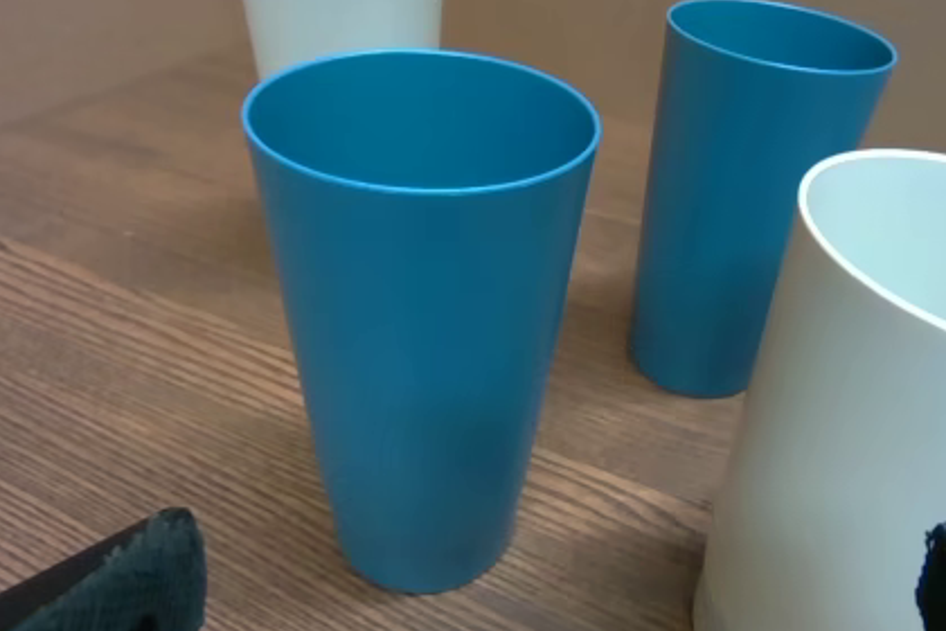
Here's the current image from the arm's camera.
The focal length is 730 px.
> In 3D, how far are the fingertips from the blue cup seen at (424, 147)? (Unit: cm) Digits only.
16.8
